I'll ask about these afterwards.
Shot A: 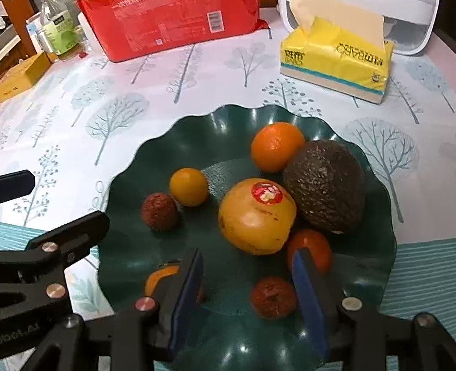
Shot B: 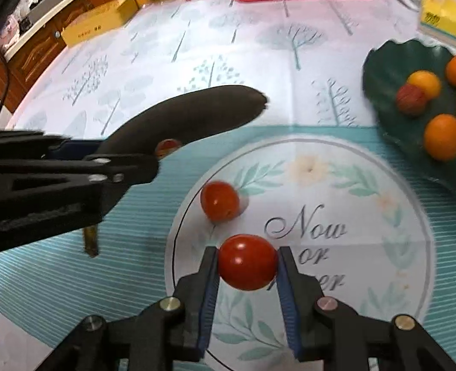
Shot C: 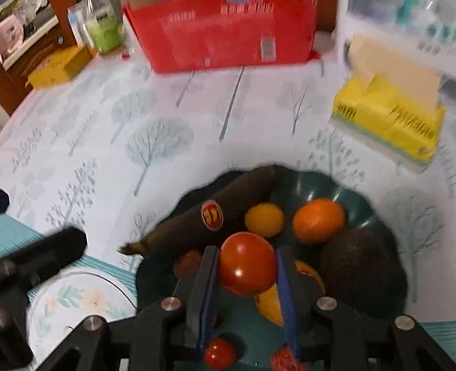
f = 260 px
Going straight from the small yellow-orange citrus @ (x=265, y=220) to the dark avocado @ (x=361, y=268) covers 9.4cm.
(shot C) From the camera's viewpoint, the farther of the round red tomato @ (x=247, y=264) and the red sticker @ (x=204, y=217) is the red sticker.
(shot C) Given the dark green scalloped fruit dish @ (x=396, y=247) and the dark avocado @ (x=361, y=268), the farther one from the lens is the dark green scalloped fruit dish.
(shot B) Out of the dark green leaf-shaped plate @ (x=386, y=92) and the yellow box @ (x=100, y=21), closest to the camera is the dark green leaf-shaped plate.
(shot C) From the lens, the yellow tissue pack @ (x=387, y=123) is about 23.9cm away.
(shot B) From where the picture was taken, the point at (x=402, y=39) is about 27.3cm away.
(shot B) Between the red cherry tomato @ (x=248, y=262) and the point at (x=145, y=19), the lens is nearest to the red cherry tomato @ (x=248, y=262).
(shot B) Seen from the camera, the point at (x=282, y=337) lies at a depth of 14.4cm.
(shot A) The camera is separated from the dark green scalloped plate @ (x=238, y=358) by 14.6cm.
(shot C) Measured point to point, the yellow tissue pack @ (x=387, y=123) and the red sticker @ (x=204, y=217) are 21.6cm apart.
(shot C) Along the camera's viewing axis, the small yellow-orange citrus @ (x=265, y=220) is 22.5cm out.
